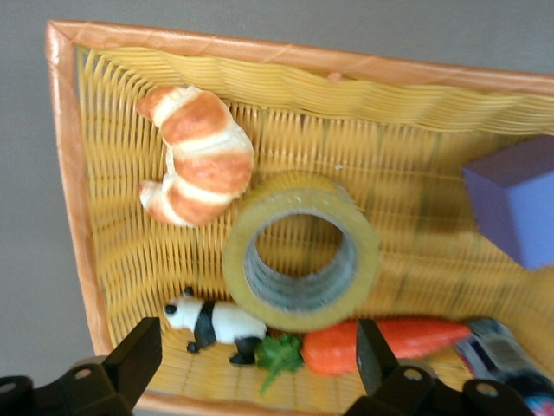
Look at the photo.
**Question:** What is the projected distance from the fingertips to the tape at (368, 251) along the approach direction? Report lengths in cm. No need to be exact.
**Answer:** Something like 7 cm.

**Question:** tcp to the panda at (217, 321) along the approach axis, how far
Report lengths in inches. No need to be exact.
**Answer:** Close to 5 in.

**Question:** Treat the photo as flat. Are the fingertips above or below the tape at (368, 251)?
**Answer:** The fingertips appear below the tape at (368, 251) in the photo.

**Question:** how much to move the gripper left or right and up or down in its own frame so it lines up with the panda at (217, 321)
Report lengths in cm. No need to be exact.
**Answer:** It's 4 cm left and 4 cm down.

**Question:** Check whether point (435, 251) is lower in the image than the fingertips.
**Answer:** No.

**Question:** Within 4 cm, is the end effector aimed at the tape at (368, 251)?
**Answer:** No

